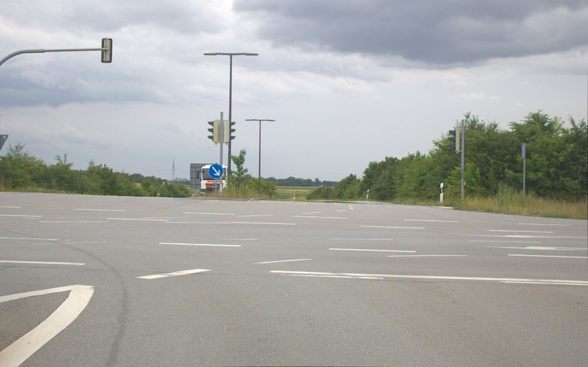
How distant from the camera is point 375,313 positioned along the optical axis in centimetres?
1087

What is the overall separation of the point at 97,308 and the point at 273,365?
311 centimetres

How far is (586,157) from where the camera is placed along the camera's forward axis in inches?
1856

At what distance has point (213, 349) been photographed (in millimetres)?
8492

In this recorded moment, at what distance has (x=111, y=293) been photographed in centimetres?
1154

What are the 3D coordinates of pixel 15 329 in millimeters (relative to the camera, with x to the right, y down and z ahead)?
(-2408, 1297, 9143)

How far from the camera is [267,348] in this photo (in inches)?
339

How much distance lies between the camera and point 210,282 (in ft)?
42.0

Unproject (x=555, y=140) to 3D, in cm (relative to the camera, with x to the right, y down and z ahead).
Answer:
(1182, -176, 4713)

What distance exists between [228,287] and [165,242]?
553 cm

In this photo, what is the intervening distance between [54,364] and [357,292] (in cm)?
531

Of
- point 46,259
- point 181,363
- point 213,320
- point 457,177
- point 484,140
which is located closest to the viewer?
point 181,363

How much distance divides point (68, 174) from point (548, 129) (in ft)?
102

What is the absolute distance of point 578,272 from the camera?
15.3 m

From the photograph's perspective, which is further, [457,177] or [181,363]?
[457,177]

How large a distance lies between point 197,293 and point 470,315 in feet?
10.1

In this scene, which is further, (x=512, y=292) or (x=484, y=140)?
(x=484, y=140)

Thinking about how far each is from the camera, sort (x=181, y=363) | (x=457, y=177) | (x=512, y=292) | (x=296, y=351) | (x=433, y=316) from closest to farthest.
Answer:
(x=181, y=363) < (x=296, y=351) < (x=433, y=316) < (x=512, y=292) < (x=457, y=177)

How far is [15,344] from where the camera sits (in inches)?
331

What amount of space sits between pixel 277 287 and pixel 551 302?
322cm

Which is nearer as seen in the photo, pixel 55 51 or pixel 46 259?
pixel 46 259

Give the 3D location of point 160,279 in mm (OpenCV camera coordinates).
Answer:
(-1632, 1236, 13024)

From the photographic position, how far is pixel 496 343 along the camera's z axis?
30.1 feet
